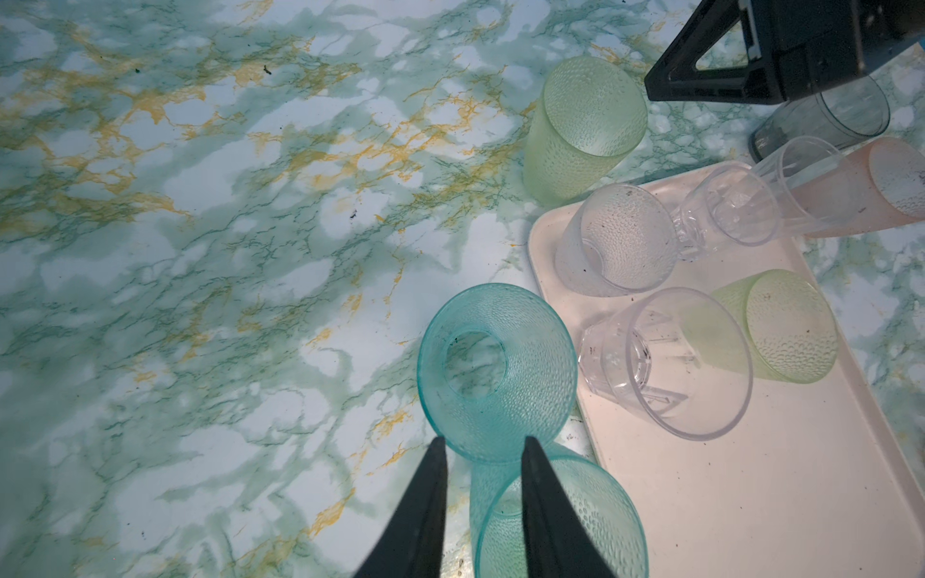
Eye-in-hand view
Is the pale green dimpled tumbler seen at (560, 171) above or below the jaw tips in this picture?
above

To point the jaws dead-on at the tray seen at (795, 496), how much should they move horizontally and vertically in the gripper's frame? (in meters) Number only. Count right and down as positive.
[0.268, 0.201]

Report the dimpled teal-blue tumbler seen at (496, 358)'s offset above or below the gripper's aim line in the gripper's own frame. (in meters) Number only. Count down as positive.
0.097

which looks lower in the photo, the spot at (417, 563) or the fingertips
the spot at (417, 563)

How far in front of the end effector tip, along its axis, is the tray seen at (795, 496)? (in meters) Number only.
0.100

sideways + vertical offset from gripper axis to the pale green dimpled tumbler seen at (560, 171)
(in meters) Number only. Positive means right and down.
[0.060, -0.039]

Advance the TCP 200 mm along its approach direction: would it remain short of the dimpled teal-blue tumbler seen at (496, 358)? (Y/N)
N

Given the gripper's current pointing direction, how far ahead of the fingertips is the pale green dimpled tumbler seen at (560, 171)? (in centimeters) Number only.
18.2

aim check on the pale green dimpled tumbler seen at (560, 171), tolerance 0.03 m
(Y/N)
N

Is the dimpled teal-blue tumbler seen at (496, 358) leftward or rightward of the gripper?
right

